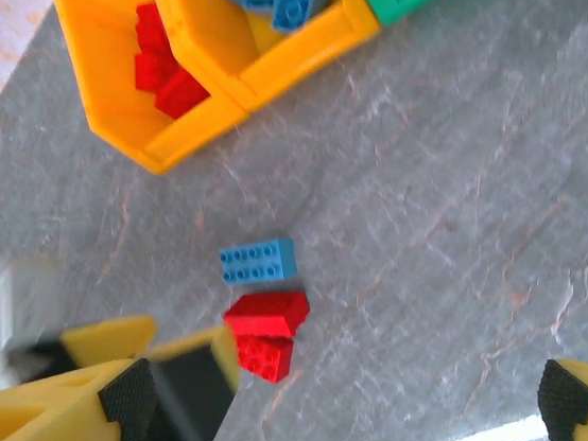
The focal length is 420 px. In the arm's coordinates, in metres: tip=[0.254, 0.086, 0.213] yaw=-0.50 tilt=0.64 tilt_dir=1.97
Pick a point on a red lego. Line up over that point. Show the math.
Red lego: at (267, 315)
Going straight down, the gripper lands at: (502, 257)
Error right in the image ≈ -0.165 m
Error up in the image ≈ -0.053 m
Image right, in the arm's axes = (cos(yaw), sin(yaw)) = (cos(-0.50), sin(-0.50)) = (0.878, -0.479)
Image up, in the arm's axes = (-sin(yaw), cos(yaw)) = (0.479, 0.878)
Move = error right × image right + error up × image up = -0.165 × (0.878, -0.479) + (-0.053) × (0.479, 0.878) = (-0.170, 0.033) m
New position = tip + move = (0.254, 0.086) + (-0.170, 0.033) = (0.084, 0.119) m
Distance to move = √((-0.170)² + 0.033²) = 0.173 m
Lined up before the move (within 0.02 m)? 0.173 ≥ 0.02, so no
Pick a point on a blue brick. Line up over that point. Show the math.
Blue brick: at (262, 262)
Going straight down, the gripper lands at: (502, 257)
Error right in the image ≈ -0.181 m
Error up in the image ≈ -0.015 m
Image right, in the arm's axes = (cos(yaw), sin(yaw)) = (cos(-0.50), sin(-0.50)) = (0.878, -0.479)
Image up, in the arm's axes = (-sin(yaw), cos(yaw)) = (0.479, 0.878)
Move = error right × image right + error up × image up = -0.181 × (0.878, -0.479) + (-0.015) × (0.479, 0.878) = (-0.166, 0.074) m
New position = tip + move = (0.254, 0.086) + (-0.166, 0.074) = (0.088, 0.160) m
Distance to move = √((-0.166)² + 0.074²) = 0.182 m
Lined up before the move (within 0.02 m)? 0.182 ≥ 0.02, so no
